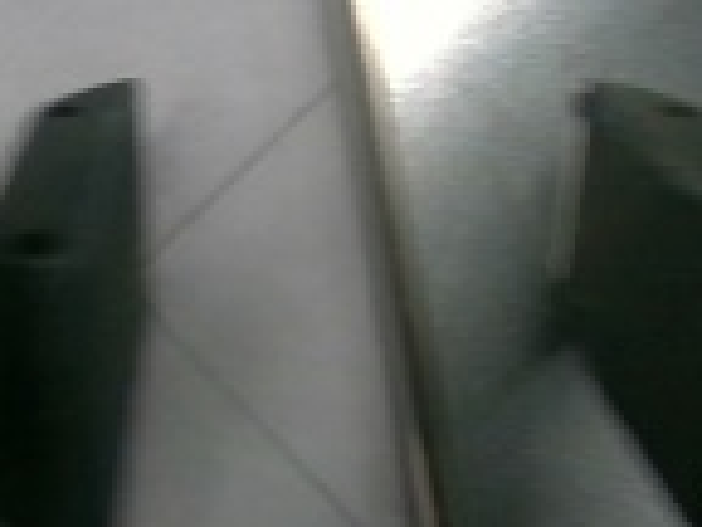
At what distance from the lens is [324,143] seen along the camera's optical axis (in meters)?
0.111

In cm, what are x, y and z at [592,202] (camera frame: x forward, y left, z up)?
(9.4, -2.1, 0.5)

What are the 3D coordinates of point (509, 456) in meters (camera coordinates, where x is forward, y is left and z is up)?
(0.109, -0.016, -0.020)

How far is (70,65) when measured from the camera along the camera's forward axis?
109 mm

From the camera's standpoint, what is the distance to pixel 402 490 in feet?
0.351

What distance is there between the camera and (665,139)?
3.43 inches

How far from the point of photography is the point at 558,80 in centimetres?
11.5

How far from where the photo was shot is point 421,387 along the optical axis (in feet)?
0.356

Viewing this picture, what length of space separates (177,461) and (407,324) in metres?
0.027

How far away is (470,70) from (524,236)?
0.019 metres

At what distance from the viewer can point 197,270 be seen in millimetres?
107

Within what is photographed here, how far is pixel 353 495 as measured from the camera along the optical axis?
0.106 meters

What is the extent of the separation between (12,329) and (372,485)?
0.156 feet

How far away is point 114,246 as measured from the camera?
0.083 m

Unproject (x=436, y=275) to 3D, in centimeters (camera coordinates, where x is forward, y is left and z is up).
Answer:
(11.0, -0.9, -0.1)

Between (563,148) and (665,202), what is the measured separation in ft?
0.108

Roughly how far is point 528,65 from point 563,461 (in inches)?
1.64
